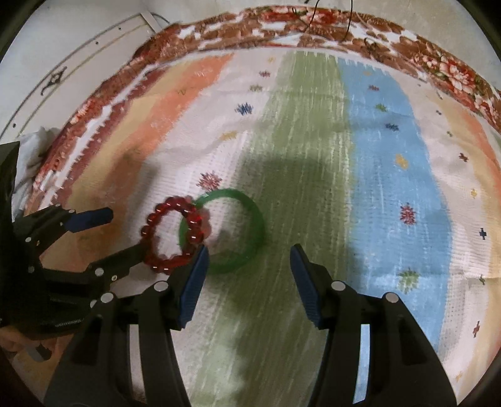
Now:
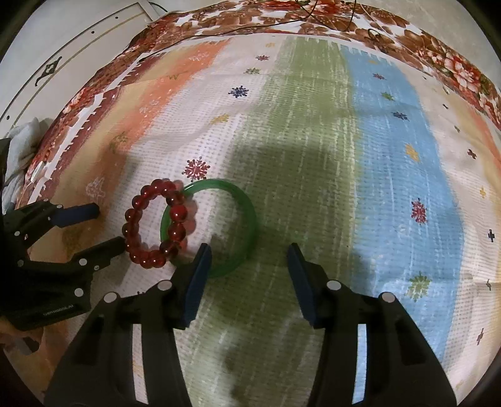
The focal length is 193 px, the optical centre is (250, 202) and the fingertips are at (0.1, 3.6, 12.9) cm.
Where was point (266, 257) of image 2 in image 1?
[272, 255]
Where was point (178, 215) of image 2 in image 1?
[193, 222]
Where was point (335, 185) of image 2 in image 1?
[331, 193]
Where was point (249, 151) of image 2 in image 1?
[255, 165]
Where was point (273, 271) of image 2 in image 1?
[278, 267]
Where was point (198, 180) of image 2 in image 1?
[212, 191]
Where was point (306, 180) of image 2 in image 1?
[305, 189]
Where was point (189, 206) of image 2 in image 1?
[204, 213]
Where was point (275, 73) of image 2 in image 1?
[277, 89]
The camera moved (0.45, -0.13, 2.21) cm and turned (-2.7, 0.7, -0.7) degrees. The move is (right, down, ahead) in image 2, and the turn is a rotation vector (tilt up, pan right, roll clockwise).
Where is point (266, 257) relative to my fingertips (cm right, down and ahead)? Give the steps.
In image 1: (272, 255)
Lens distortion: small
Without the rotation = (272, 255) rotated by (2.7, -0.7, 0.7) degrees = (269, 246)
Disparity in y = 246 - 257 = -11 px
Pixels from centre = 246 - 202 = 44 px
Depth = (focal length · move down - pixels from centre · move ahead) / disparity = (193 · (-0.13) - 44 · 2.21) / (-11) = (-25.09 - 97.24) / (-11) = -122.33 / (-11) = 11.1 cm
Right of the camera = (x - centre x) · depth / focal length = (266 - 250) · 11.1 / 193 = 0.9 cm
Down from the camera = (y - centre y) · depth / focal length = (257 - 202) · 11.1 / 193 = 3.2 cm
From the fingertips = (right, down, depth) - fingertips = (0.9, 3.2, 11.1) - (0.1, 3.6, 12.9) = (0.8, -0.4, -1.8) cm
If I closed now, would that point be between the fingertips? yes
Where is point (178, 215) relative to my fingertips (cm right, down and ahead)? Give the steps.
In image 1: (193, 222)
Lens distortion: too large to triangulate
Estimated depth ≈ 12.6 cm
Right of the camera ≈ -5.0 cm
Down from the camera ≈ 0.9 cm
From the fingertips = (right, down, depth) - fingertips = (-5.0, 0.9, 12.6) - (0.1, 3.6, 12.9) = (-5.1, -2.7, -0.3) cm
If I closed now, would that point be between the fingertips? no
